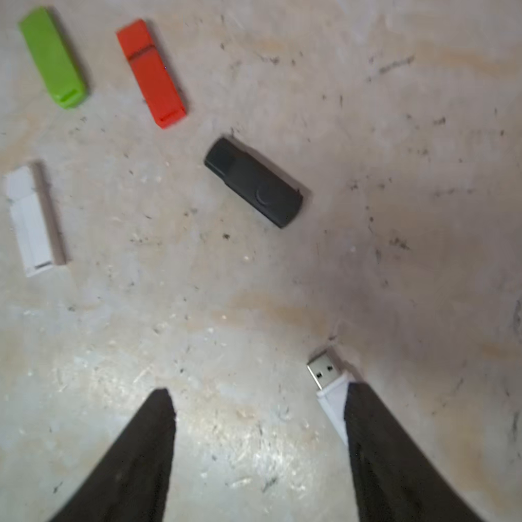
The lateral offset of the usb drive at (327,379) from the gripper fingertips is 3.2 centimeters right.
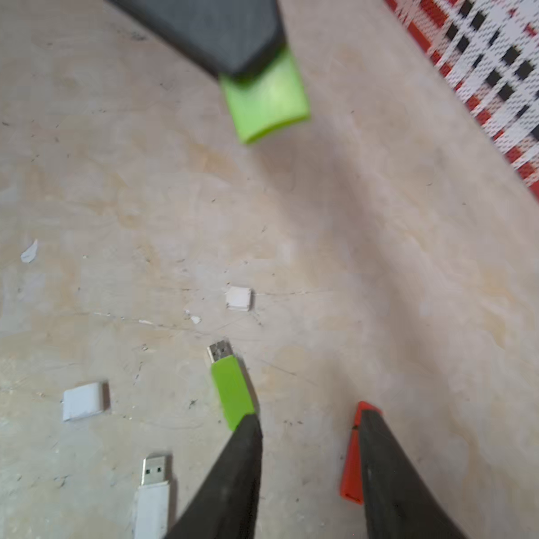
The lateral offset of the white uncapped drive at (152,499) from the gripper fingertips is 8.7 centimeters left.
